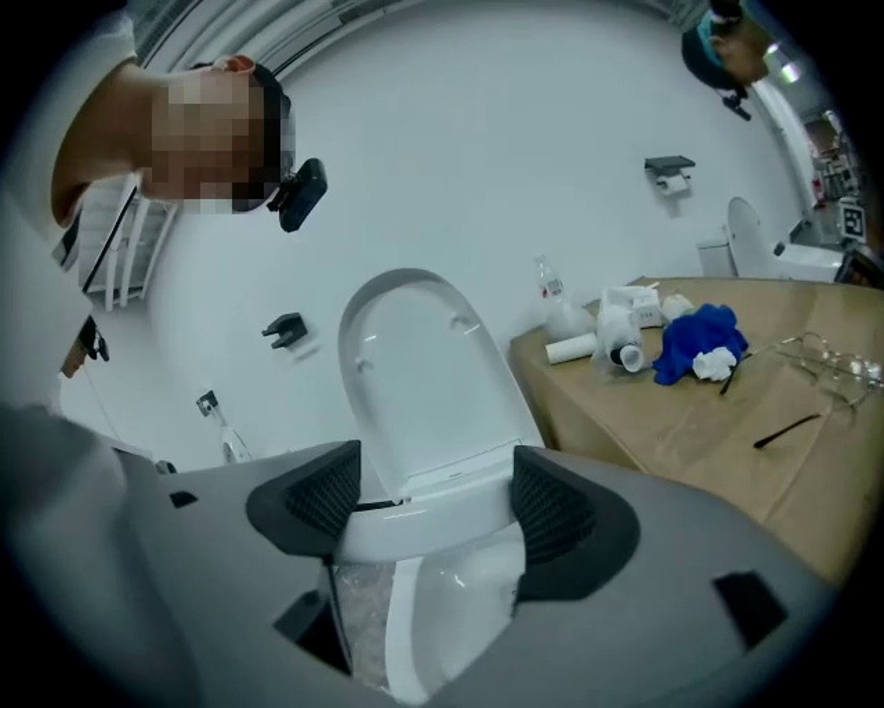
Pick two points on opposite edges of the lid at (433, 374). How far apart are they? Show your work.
Real size: about 36.6 cm
Endpoints: (353, 412), (495, 345)
Size in pixels = sqrt((495 - 353)^2 + (412 - 345)^2) = 157 px
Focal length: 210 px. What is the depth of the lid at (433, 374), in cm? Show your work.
Depth = focal length * real size / size in pixels = 210 * 36.6 / 157 = 49.0 cm
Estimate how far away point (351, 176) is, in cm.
63.4
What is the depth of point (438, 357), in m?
0.477
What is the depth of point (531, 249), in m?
0.617
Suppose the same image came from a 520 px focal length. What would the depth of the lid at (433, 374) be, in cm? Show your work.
Depth = focal length * real size / size in pixels = 520 * 36.6 / 157 = 121.2 cm
